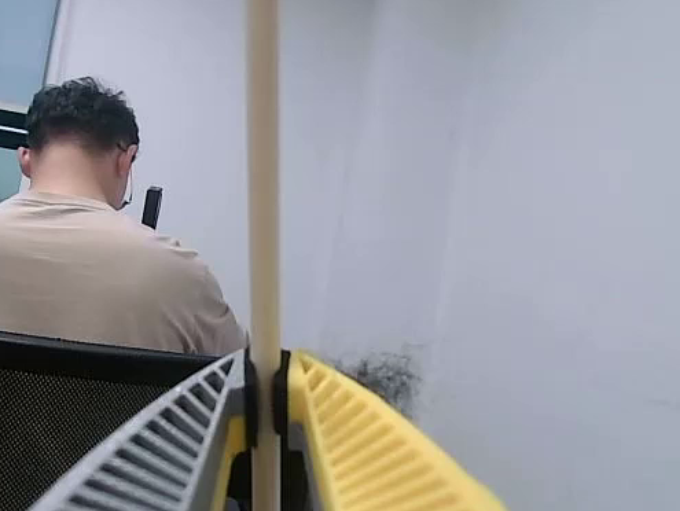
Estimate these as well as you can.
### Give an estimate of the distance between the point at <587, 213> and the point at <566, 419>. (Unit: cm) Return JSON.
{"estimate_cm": 37}

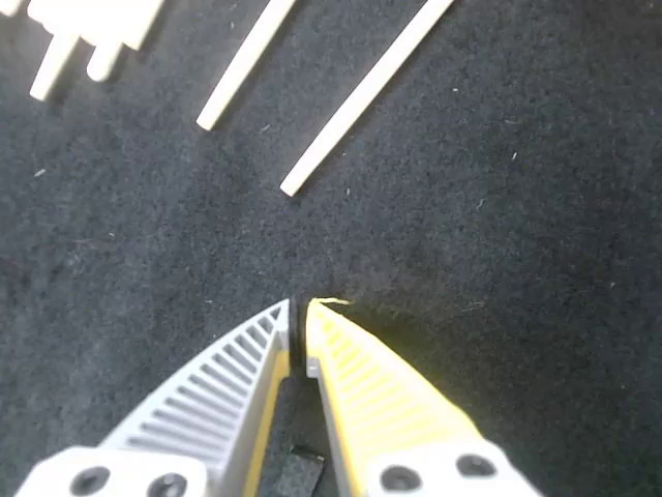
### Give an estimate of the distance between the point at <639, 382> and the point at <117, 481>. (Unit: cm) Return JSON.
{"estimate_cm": 14}

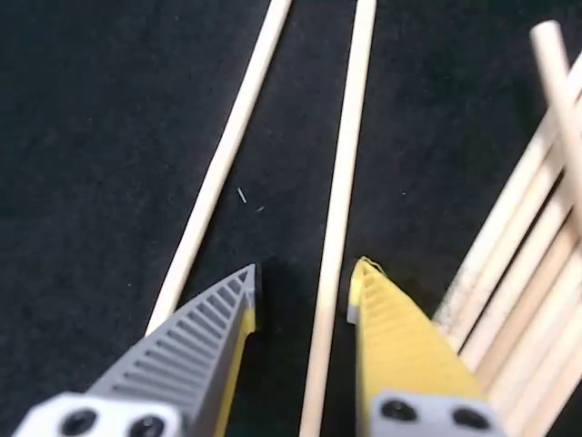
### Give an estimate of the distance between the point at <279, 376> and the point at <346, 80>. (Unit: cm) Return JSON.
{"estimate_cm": 12}

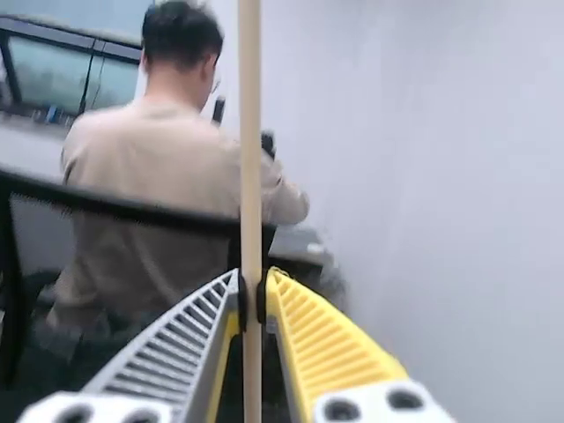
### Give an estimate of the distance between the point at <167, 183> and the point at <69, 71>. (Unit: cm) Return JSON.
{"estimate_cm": 206}

